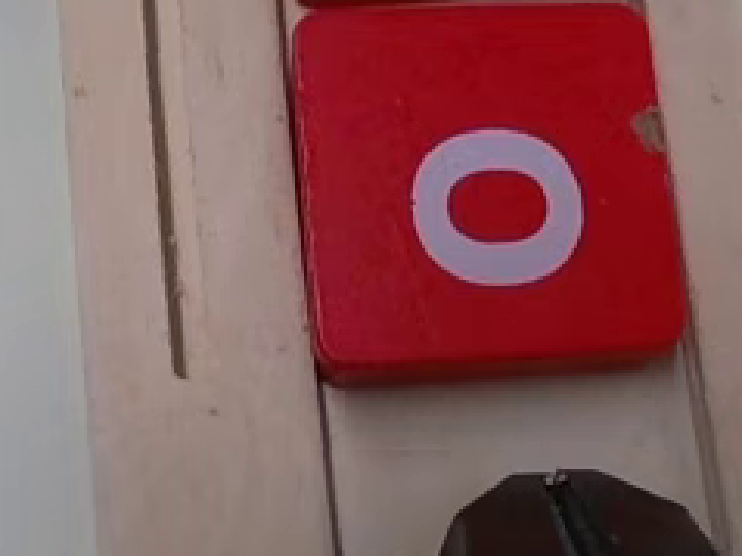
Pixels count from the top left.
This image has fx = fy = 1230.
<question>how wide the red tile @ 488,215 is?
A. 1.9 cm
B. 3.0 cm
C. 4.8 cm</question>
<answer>B</answer>
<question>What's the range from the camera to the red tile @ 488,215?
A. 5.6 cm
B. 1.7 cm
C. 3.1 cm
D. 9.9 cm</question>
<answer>D</answer>
